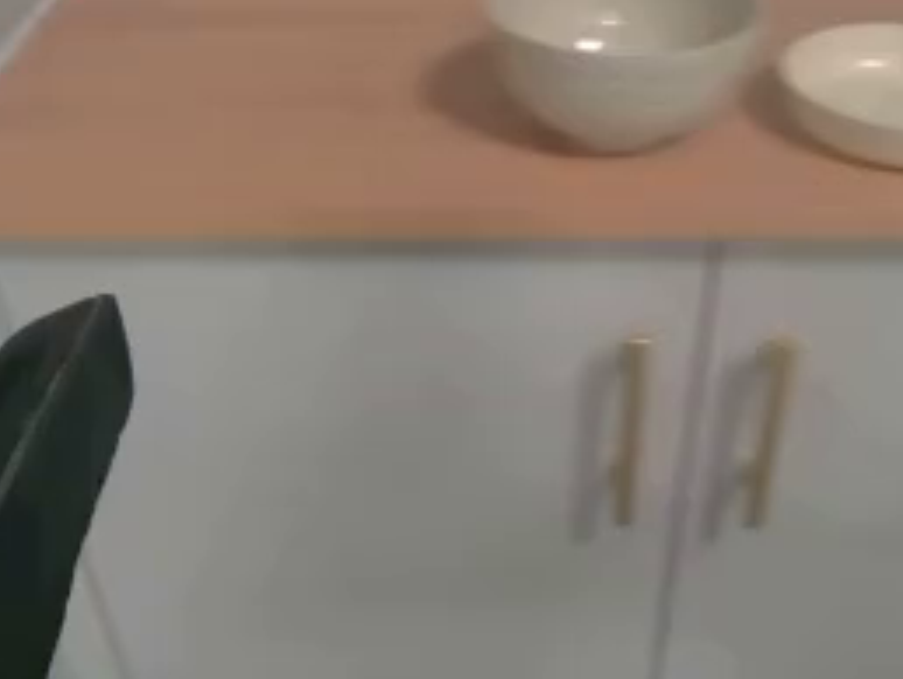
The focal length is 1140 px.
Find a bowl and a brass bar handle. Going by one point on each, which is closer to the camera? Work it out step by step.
Bowl: at (621, 75), depth ~ 54.0 cm
Brass bar handle: at (782, 351), depth ~ 61.0 cm
Depths: 54.0 < 61.0
Answer: bowl
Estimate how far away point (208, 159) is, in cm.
58.3
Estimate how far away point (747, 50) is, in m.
0.559
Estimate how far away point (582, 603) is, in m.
0.767
